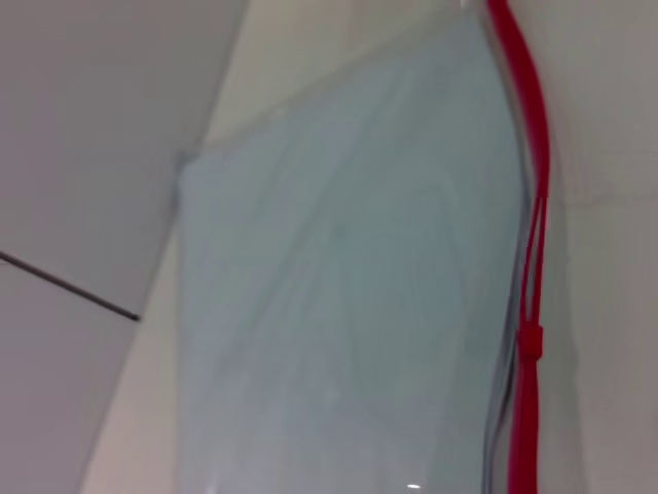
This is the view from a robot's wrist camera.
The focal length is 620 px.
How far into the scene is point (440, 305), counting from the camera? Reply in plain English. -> The depth is 287 mm.
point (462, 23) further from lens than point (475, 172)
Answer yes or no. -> Yes
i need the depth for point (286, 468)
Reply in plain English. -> Looks like 295 mm.
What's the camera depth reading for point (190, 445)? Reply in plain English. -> Around 334 mm.
